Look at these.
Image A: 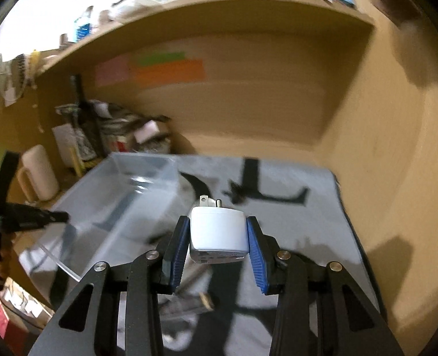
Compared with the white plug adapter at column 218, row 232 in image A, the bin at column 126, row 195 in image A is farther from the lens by 237mm.
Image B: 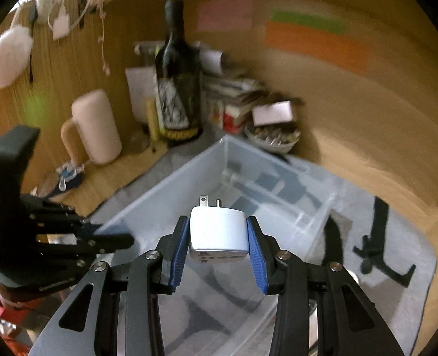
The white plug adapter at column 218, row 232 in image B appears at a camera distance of 101mm.
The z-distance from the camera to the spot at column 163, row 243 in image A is 88mm.
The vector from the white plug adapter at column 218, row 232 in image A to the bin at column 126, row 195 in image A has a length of 307mm.
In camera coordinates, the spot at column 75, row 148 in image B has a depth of 262mm.
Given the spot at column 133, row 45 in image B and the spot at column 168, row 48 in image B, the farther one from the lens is the spot at column 133, row 45 in image B.
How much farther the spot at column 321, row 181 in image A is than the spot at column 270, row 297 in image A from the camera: 163mm.
